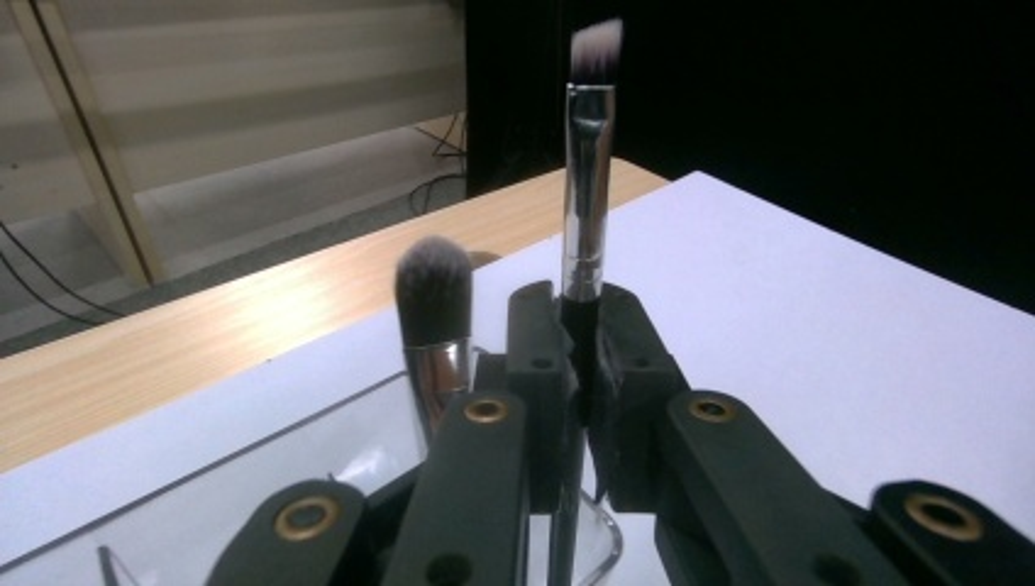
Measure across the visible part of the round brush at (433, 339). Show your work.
Real size ≈ 1.6 cm
Edge pixels: (403, 339), (469, 339)
Size in pixels = 469 − 403 = 66 px
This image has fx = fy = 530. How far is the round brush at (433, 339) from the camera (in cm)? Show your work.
Distance = focal length × real size / size in pixels = 530 × 1.6 / 66 = 12.8 cm
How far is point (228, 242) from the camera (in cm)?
143.6
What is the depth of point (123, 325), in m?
0.29
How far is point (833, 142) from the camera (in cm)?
82.8
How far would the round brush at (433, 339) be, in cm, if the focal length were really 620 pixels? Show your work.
Distance = focal length × real size / size in pixels = 620 × 1.6 / 66 = 15.0 cm
